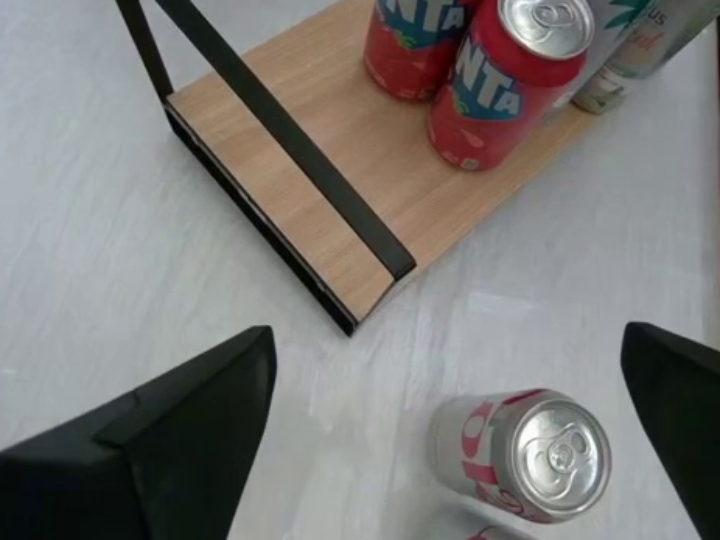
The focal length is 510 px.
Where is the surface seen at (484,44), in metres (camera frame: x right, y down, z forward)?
(0.067, -0.120, 0.266)

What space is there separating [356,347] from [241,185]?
134 mm

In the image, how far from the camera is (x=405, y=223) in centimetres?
33.8

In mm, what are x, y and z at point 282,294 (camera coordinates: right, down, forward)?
(-54, 18, 362)

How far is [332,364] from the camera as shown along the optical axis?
35.3 centimetres

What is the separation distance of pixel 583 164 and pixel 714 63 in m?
0.217

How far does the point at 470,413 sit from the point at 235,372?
0.764 ft

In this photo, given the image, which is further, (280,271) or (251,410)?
(280,271)

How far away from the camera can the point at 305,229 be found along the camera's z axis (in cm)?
33.0

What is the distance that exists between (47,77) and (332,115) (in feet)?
0.697

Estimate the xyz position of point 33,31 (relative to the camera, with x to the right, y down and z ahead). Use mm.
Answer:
(-241, -176, 392)

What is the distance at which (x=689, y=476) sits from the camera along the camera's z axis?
0.268 feet

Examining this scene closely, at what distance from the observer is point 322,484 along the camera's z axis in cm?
33.1

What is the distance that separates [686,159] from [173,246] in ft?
1.491

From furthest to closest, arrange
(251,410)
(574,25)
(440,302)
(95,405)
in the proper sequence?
(440,302) → (95,405) → (574,25) → (251,410)

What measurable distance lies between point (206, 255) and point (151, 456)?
0.308 m

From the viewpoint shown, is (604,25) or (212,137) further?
(212,137)

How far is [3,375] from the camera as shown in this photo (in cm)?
32.4

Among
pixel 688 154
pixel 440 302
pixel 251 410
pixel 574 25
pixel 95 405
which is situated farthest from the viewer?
pixel 688 154

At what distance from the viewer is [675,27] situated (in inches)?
11.79

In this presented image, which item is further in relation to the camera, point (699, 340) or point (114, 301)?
point (699, 340)

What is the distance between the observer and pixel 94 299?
0.344m

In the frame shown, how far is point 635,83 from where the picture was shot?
0.351 m
